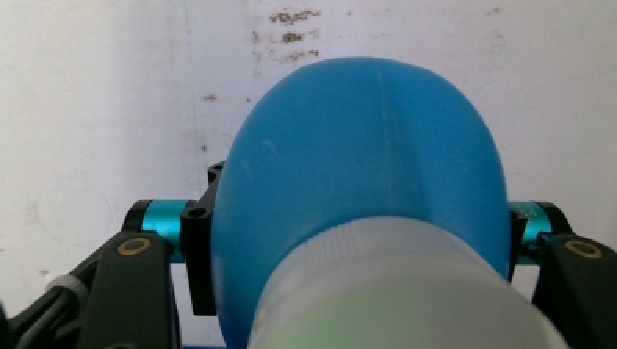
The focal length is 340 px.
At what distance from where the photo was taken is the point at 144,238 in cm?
8.8

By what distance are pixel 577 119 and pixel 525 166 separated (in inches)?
1.63

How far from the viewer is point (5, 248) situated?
23.2 centimetres

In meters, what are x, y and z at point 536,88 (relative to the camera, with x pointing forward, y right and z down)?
(0.208, 0.140, -0.053)

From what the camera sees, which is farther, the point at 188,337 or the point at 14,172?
the point at 188,337

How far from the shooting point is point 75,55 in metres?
0.199

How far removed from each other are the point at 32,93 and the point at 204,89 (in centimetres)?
10.5

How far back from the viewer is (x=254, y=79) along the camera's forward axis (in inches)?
8.04

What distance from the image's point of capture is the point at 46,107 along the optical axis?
207 millimetres

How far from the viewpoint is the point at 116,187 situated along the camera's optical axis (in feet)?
0.726

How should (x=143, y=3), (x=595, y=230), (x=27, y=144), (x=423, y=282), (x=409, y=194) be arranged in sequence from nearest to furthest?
(x=423, y=282)
(x=409, y=194)
(x=143, y=3)
(x=27, y=144)
(x=595, y=230)

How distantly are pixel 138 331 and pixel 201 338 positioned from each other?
0.722 feet

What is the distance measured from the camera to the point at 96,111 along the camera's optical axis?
0.683 ft

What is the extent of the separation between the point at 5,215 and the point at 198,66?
0.548 feet

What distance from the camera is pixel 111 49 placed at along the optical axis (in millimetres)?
199

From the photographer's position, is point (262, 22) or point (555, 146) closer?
point (262, 22)

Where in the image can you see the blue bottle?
(367, 158)

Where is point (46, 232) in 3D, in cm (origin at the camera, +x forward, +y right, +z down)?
(22.9, -17.9, 4.0)
